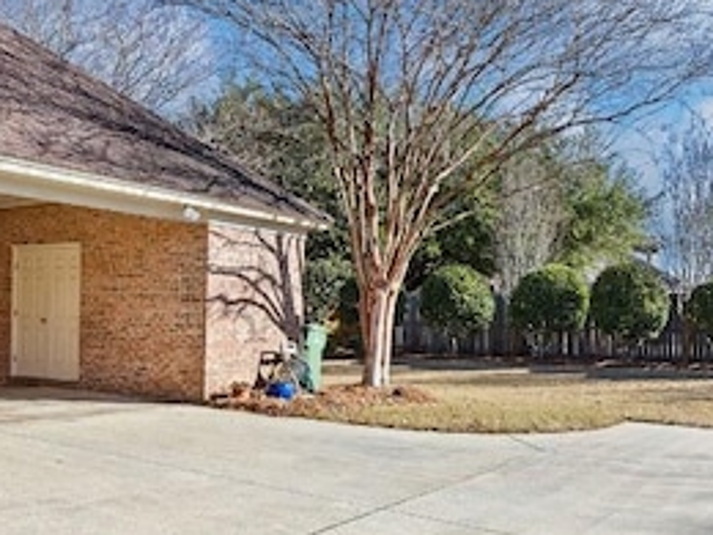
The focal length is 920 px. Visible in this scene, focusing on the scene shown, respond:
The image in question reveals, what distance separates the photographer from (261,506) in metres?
6.48

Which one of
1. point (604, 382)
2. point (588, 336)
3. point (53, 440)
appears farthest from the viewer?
point (588, 336)

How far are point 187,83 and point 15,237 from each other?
12.1 metres

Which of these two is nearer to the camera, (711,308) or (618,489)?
(618,489)

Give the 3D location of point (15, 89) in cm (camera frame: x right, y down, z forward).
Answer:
(-464, -241, 1244)

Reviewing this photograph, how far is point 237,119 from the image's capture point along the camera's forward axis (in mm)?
24022

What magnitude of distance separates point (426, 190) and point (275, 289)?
269 centimetres

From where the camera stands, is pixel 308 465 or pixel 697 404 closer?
pixel 308 465

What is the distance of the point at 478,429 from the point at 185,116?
18277 millimetres

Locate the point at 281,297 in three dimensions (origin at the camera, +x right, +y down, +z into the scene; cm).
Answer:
(-115, 47, 1390)

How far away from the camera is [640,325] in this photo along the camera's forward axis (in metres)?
20.7

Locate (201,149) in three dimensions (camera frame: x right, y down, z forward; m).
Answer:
(-2.50, -1.88, 14.78)

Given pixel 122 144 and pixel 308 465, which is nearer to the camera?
pixel 308 465

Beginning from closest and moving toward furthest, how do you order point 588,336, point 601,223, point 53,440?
point 53,440 → point 588,336 → point 601,223

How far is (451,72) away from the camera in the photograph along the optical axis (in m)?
13.0

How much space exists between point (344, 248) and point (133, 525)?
17094 mm

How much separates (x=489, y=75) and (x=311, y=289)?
947 cm

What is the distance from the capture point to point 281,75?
534 inches

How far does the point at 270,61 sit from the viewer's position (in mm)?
13384

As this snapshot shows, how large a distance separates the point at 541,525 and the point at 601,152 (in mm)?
18828

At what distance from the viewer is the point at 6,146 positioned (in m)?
10.4

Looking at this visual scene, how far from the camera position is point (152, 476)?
24.5 ft

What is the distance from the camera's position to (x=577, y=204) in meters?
26.4
